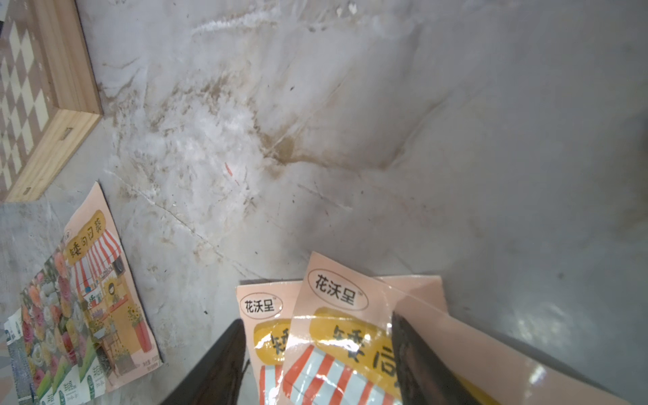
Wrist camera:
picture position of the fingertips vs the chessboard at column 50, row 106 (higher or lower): lower
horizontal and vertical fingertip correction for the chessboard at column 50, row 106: 21.8 cm to the left; 7.0 cm up
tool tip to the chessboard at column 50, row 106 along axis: 13.0 cm
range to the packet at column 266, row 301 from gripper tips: 4.7 cm
